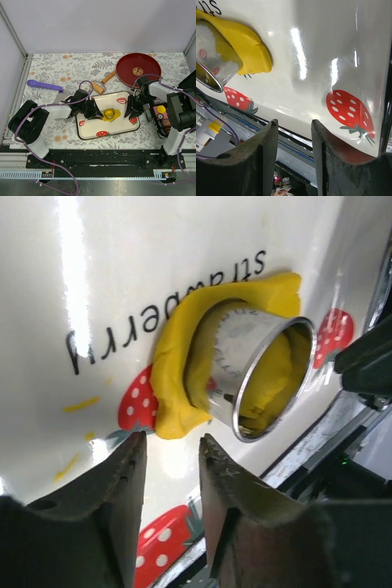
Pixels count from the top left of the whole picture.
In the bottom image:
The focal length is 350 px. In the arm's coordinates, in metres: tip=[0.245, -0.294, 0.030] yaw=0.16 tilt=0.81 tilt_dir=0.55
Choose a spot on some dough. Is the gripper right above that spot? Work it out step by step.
Dough: pixel (171, 376)
Going straight down, the gripper lands at: (146, 423)
Gap right in the picture ≈ 0.009 m
Gap up in the picture ≈ 0.024 m
Picture right, in the arm's axes = (cos(yaw), sin(yaw)) = (cos(0.16), sin(0.16)) = (0.987, 0.159)
Picture up, in the arm's axes = (-sin(yaw), cos(yaw)) = (-0.159, 0.987)
Move = gap right · picture right + gap up · picture up = 0.009 · (0.987, 0.159) + 0.024 · (-0.159, 0.987) = (0.005, 0.025) m
Goal = tip + move = (0.245, -0.294) + (0.005, 0.025) = (0.250, -0.269) m
Length of the move = √(0.005² + 0.025²) = 0.025 m
Lined up (within 0.02 m)? 0.025 ≥ 0.02, so no
